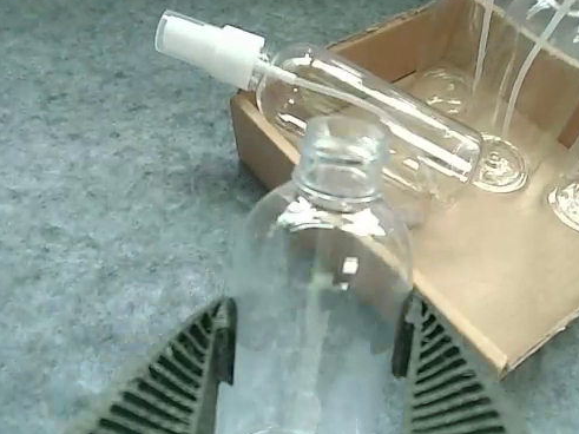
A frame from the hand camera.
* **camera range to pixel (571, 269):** 23.3 cm
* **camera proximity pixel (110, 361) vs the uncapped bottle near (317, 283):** The uncapped bottle near (317, 283)
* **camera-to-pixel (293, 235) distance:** 11.6 cm
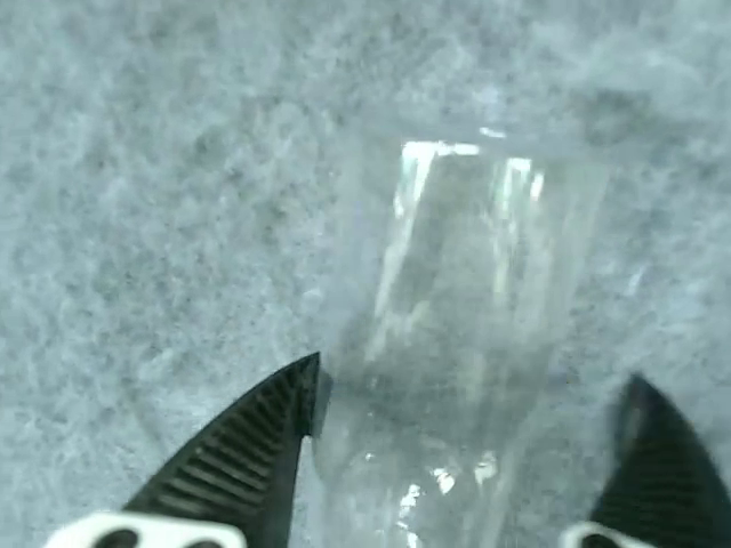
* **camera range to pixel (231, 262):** 12.7 cm
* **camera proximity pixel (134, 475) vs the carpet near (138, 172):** The carpet near (138, 172)
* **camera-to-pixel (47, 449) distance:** 17.2 cm
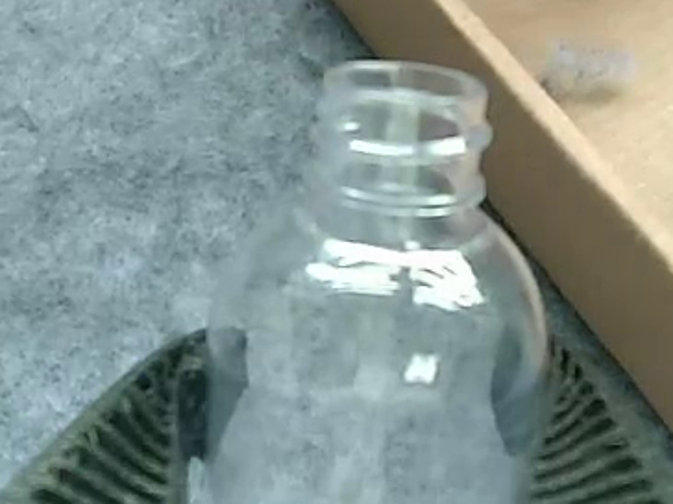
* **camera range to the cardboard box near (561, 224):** 15.9 cm
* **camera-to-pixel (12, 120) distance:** 19.2 cm
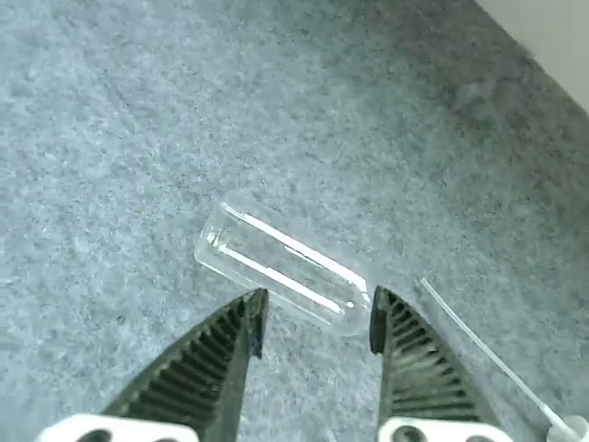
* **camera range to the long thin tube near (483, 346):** 24.1 cm
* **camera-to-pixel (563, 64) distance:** 33.2 cm
